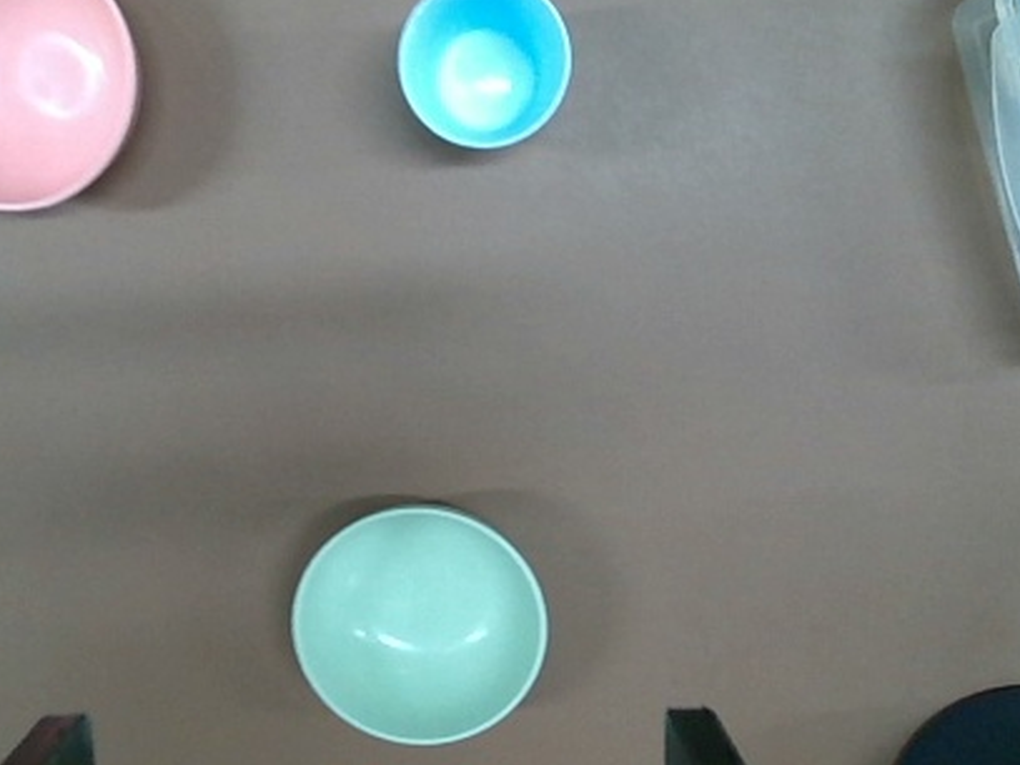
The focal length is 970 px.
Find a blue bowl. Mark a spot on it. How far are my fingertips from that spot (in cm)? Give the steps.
Where the fingertips would meet: at (383, 723), depth ≈ 16.4 cm
Blue bowl: at (482, 53), depth ≈ 50.0 cm
Forward = object depth - fingertip depth = 50.0 - 16.4 = 33.6 cm
Right of the fingertips ≈ 2.9 cm
Down from the fingertips ≈ -22.3 cm
Distance = √(forward² + right² + down²) = √(33.6² + 2.9² + (-22.3)²) = 40.4 cm
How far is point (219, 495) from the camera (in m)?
0.561
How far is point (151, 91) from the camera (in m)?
0.519
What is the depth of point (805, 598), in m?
0.554
